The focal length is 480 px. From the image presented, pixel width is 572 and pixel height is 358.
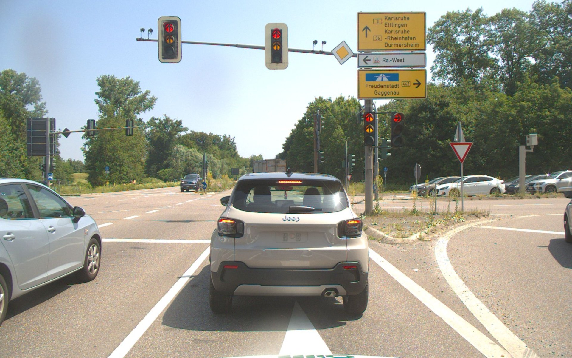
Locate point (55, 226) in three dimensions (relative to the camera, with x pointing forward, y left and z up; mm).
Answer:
(5756, 2818, -576)

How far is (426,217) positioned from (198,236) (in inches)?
304

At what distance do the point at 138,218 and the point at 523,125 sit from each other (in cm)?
4554

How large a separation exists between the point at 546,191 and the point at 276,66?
66.3 ft

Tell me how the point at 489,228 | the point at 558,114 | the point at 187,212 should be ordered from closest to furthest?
1. the point at 489,228
2. the point at 187,212
3. the point at 558,114

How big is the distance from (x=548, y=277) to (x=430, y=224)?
6107 millimetres

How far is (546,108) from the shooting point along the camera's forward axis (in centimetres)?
4990

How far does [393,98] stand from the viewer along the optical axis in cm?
1674

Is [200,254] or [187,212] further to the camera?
[187,212]

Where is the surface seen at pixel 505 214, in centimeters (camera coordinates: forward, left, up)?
(1813, -810, -138)

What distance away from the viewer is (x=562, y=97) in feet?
163

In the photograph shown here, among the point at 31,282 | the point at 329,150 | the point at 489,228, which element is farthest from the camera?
the point at 329,150

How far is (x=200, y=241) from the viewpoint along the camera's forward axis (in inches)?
437

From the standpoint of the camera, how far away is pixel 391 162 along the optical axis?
5954 cm

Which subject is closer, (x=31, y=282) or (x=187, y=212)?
(x=31, y=282)

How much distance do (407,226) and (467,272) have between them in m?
5.52

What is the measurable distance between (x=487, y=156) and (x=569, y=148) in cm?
781

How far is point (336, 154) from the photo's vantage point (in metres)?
67.7

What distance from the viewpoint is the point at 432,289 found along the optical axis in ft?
21.9

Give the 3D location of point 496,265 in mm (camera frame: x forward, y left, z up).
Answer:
(8500, -3633, -1503)

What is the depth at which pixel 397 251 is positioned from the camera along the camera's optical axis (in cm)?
992

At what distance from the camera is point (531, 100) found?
4963 cm
